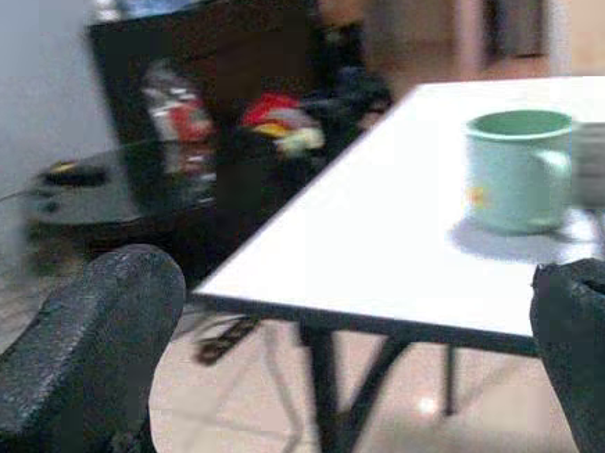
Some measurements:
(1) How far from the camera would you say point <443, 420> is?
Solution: Approximately 103.0 centimetres.
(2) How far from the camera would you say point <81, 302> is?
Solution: Approximately 7.2 centimetres.
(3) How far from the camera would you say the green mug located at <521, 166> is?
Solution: Approximately 38.6 centimetres.
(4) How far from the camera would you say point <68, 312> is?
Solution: Approximately 7.0 centimetres.
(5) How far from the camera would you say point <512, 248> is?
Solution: Approximately 41.3 centimetres.
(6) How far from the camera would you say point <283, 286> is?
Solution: Approximately 42.1 centimetres.
